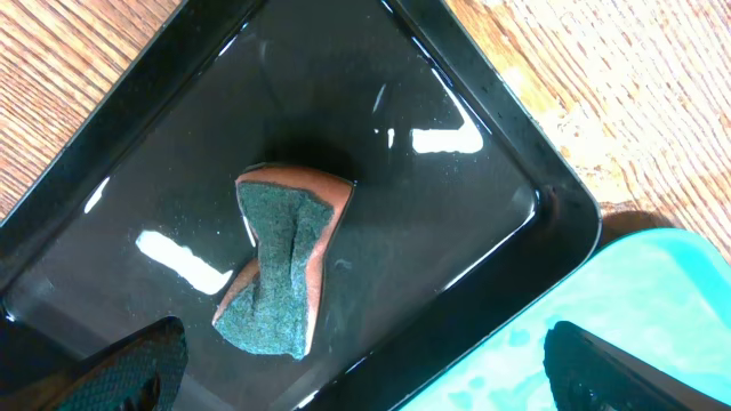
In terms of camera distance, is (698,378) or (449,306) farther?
(698,378)

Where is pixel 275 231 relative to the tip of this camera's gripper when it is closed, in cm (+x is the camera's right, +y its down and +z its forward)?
(-3.9, -2.3, 6.9)

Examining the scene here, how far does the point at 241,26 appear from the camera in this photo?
0.161 meters

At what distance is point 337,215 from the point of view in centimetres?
16.7

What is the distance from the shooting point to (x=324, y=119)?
0.177 metres

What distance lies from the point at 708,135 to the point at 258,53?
0.769 feet

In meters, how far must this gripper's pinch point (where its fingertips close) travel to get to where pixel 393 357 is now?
0.125

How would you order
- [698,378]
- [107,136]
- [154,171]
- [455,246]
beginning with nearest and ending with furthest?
1. [107,136]
2. [154,171]
3. [455,246]
4. [698,378]

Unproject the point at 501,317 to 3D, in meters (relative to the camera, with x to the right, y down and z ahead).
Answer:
(0.064, 0.052, 0.174)

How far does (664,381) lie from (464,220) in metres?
0.137

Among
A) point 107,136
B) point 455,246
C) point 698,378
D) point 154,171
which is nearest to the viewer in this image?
point 107,136

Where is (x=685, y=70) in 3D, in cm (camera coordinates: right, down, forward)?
(15.9, -6.8, 18.3)

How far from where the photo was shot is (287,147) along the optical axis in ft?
0.593

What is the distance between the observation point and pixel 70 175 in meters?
0.155

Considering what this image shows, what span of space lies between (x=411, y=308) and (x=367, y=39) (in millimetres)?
145

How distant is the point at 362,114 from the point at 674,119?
16.3cm

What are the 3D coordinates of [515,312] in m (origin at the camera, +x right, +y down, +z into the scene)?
(0.069, 0.049, 0.171)

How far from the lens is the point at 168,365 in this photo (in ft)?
0.285

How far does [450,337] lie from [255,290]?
101mm

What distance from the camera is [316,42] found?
16.6 centimetres

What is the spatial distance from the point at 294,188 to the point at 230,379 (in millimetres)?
141

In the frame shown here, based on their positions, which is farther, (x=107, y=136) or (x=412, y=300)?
(x=412, y=300)

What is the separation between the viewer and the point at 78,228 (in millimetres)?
187

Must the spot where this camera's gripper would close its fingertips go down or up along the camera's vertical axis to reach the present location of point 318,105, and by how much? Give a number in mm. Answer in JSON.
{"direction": "up", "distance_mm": 81}

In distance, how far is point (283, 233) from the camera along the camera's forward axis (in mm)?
164

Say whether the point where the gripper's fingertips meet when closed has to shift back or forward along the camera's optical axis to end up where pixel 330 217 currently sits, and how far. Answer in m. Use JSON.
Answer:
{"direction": "forward", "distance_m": 0.067}

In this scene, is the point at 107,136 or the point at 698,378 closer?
the point at 107,136
